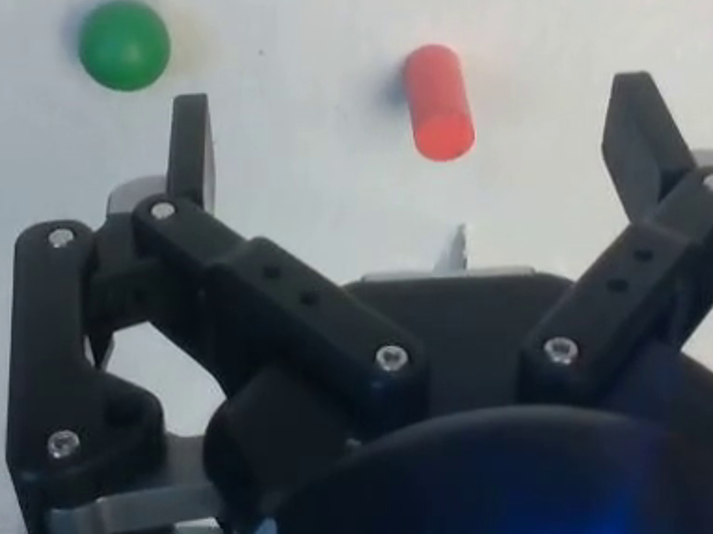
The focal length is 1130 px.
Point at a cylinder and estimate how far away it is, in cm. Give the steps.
Location: (436, 103)
Edge pixels: (409, 108), (466, 97)
Size in the image = √((466 − 409)² + (108 − 97)²) = 58 px
True size ≈ 2.7 cm
Depth = focal length × true size ÷ size in the image = 1130 × 2.7 ÷ 58 = 52.6 cm
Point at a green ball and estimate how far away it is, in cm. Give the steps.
Location: (125, 43)
Edge pixels: (83, 66), (165, 25)
Size in the image = √((165 − 83)² + (66 − 25)²) = 92 px
True size ≈ 4.4 cm
Depth = focal length × true size ÷ size in the image = 1130 × 4.4 ÷ 92 = 54.0 cm
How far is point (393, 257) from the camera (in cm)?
67.8
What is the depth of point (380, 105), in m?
0.602
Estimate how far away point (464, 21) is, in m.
0.564
